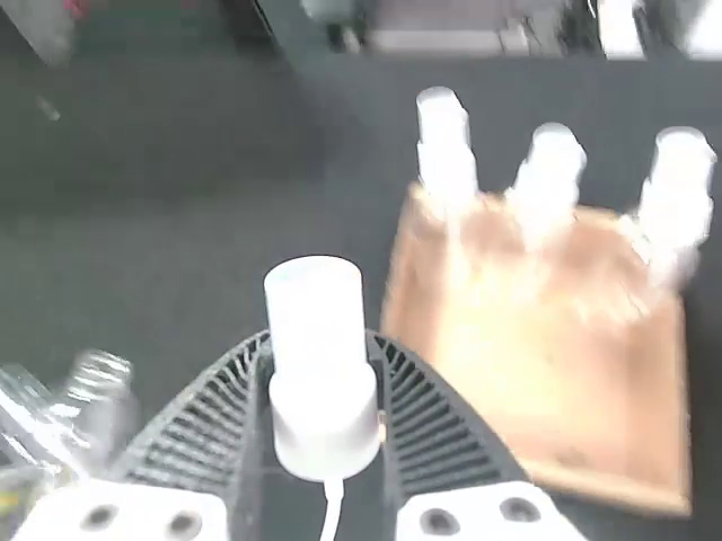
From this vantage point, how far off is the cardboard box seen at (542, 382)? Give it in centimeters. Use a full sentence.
From the lens, the cardboard box seen at (542, 382) is about 31.9 cm away.

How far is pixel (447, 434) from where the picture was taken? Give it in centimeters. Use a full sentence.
The range from the camera to pixel (447, 434) is 9.2 cm.

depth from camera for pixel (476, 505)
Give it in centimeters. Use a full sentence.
The depth of pixel (476, 505) is 7.6 cm.

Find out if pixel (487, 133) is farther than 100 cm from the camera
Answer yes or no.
No.

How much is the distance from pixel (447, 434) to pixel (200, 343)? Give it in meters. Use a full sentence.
The real-world distance between pixel (447, 434) and pixel (200, 343) is approximately 0.297 m.

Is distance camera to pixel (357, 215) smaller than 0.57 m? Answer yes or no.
Yes.

